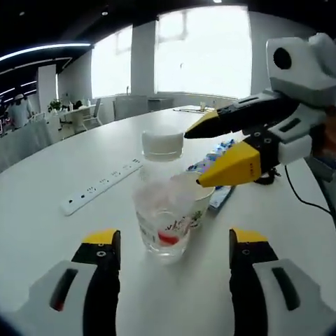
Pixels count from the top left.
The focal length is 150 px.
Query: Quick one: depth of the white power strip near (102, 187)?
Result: about 33.0 centimeters
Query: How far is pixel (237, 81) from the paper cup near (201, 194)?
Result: about 233.6 centimeters
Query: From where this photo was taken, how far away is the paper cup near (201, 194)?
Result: about 20.0 centimeters
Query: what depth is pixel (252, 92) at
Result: about 170.6 centimeters
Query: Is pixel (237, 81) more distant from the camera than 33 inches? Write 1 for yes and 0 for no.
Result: 1
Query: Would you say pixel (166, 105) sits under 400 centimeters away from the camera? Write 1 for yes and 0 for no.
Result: 1
